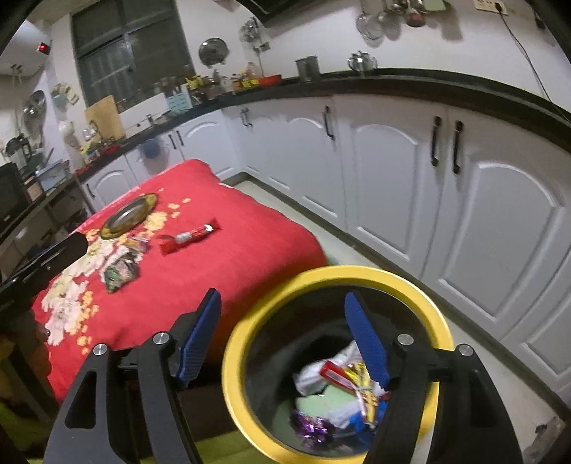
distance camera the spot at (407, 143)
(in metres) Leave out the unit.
0.500
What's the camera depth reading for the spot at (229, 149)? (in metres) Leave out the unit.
1.709
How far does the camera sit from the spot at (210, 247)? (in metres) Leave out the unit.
0.325
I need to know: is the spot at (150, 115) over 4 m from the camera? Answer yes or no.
No.
